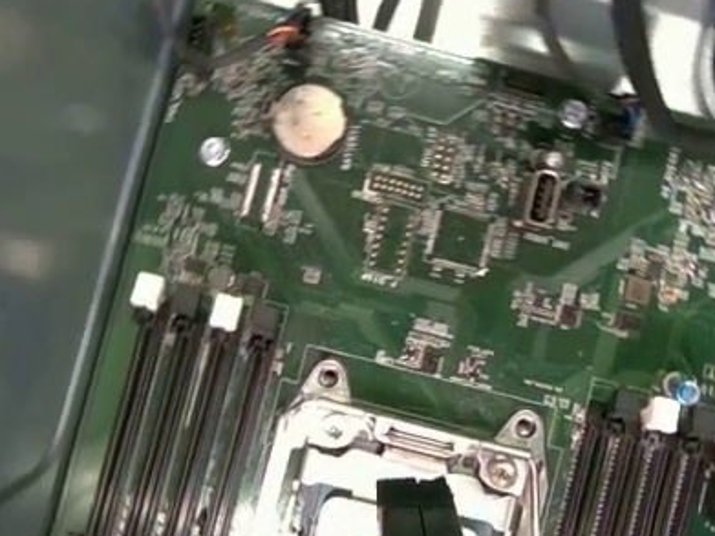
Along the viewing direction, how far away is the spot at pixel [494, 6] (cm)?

21.4 cm.

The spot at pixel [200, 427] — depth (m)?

0.200 m.

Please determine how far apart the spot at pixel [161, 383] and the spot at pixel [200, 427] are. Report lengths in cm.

1.6 cm.

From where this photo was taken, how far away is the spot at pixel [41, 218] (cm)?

15.3 cm.

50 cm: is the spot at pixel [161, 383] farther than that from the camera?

No.

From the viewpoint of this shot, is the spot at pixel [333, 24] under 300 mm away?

Yes.

